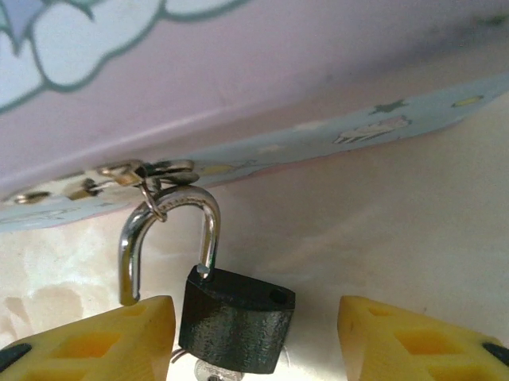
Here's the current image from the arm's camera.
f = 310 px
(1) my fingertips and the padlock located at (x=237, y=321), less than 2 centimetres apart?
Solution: Yes.
